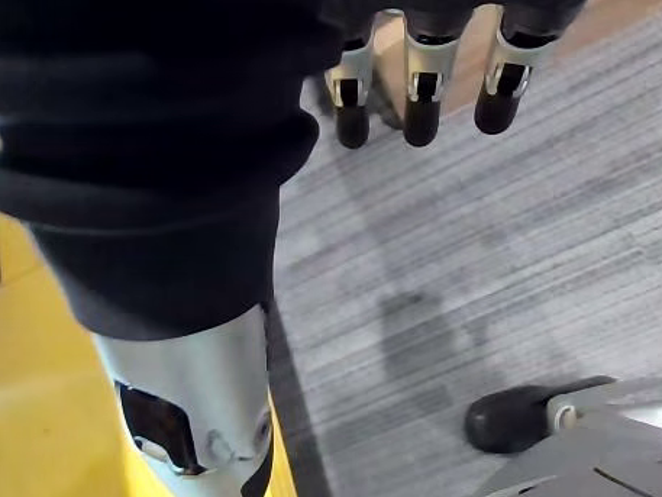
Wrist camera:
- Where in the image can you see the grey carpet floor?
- x=598, y=251
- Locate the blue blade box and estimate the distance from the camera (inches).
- No blue blade box in view, so I can't say.
